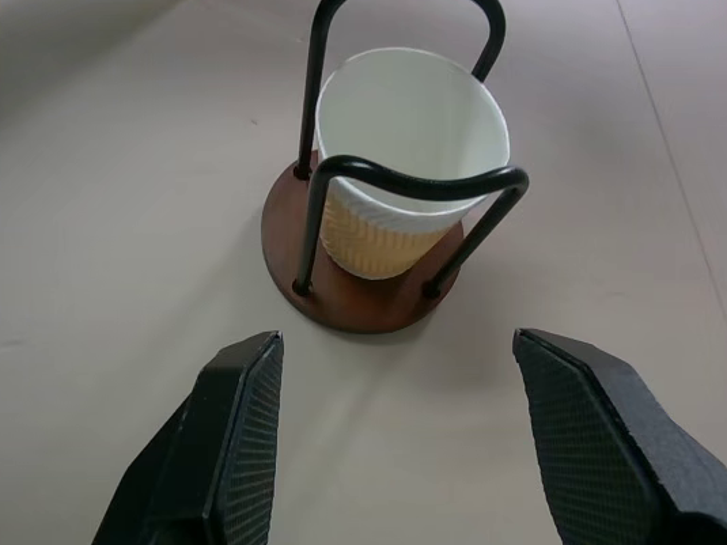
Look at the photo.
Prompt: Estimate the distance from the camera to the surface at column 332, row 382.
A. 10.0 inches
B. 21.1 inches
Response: A. 10.0 inches

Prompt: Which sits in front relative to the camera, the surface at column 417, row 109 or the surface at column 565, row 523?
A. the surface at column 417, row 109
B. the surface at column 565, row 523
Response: B. the surface at column 565, row 523

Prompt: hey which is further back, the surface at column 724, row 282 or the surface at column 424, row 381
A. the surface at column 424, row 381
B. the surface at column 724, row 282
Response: B. the surface at column 724, row 282

